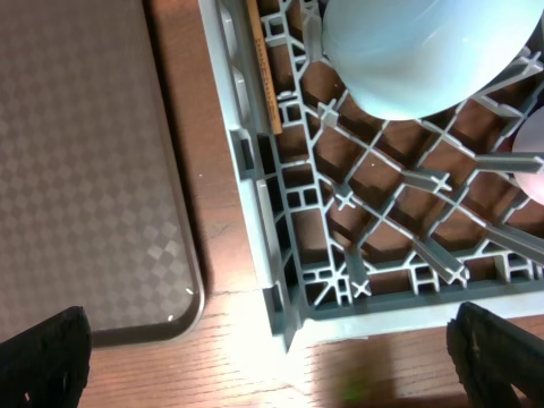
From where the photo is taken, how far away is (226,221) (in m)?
0.32

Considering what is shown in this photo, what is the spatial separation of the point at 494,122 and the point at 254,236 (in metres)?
0.20

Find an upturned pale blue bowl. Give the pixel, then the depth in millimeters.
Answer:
(426,51), 178 millimeters

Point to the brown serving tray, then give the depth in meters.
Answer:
[42, 170], 0.339 meters

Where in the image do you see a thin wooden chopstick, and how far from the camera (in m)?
(266, 78), 0.280 m

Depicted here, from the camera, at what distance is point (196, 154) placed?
1.044 feet

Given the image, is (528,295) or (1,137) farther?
(1,137)

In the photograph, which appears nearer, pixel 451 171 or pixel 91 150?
pixel 451 171

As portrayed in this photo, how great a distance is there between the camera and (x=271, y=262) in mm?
225

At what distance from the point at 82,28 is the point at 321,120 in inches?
8.94

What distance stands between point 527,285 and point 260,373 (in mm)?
231

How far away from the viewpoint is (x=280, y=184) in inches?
11.62

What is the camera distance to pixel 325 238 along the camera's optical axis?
0.31 metres

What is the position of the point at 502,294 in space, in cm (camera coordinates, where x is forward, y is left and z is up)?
(27.6, -17.2, -6.7)

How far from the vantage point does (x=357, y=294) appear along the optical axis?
30.0 cm

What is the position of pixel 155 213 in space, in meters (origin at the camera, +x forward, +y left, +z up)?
(0.329, 0.104, -0.009)

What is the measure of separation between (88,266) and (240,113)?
0.760 feet

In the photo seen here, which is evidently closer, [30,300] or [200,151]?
[200,151]

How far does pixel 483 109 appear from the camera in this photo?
0.28 meters

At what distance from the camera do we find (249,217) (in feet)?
0.71
